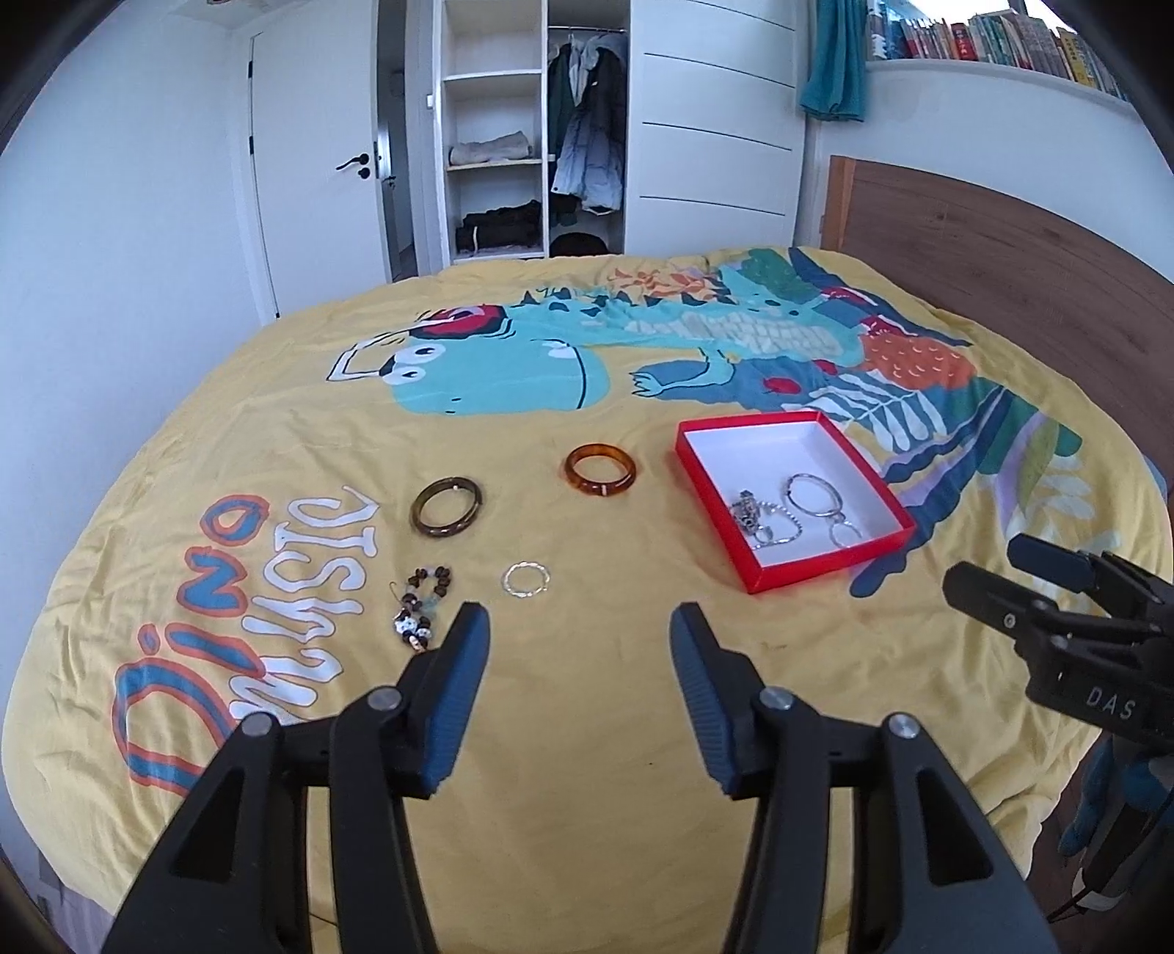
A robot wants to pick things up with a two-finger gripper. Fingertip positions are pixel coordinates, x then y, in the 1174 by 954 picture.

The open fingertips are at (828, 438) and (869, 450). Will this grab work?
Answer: No

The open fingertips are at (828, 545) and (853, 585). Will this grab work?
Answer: Yes

